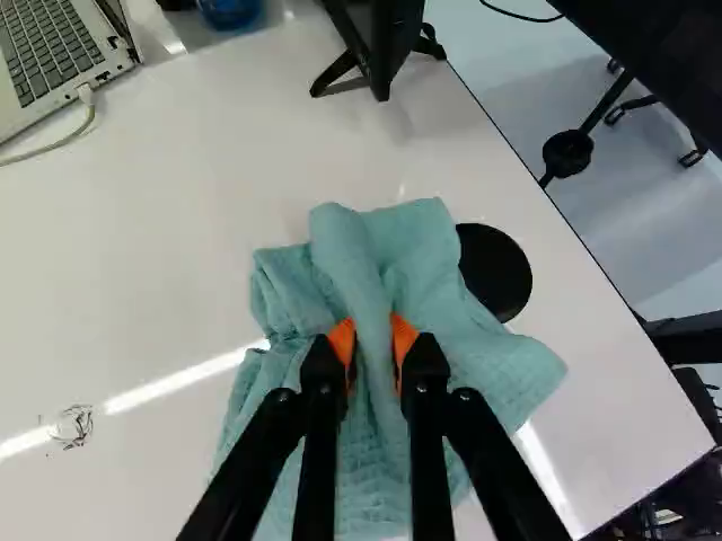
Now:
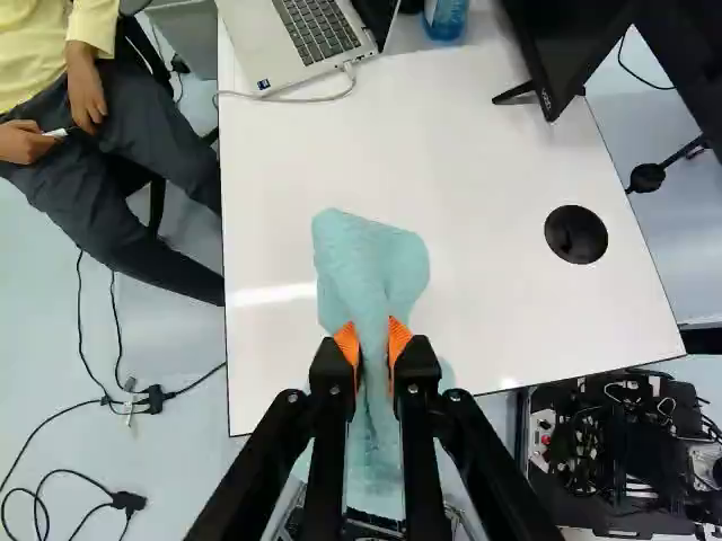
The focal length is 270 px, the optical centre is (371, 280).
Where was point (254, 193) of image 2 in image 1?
out of view
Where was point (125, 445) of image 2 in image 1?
out of view
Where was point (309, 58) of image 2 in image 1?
[30, 95]
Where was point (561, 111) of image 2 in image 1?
[392, 76]
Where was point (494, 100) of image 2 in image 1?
[313, 92]
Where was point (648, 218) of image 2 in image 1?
[588, 192]
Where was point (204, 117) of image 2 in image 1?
hidden
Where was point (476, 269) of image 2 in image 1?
hidden
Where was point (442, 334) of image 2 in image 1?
out of view
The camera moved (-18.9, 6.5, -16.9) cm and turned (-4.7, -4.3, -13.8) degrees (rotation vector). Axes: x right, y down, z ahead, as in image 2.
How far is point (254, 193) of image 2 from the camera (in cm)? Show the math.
Match in image 1: out of view, so can't triangulate
Estimated depth ≈ 39.8 cm
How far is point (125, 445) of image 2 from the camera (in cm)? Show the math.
Match in image 1: out of view, so can't triangulate
Estimated depth ≈ 104.2 cm
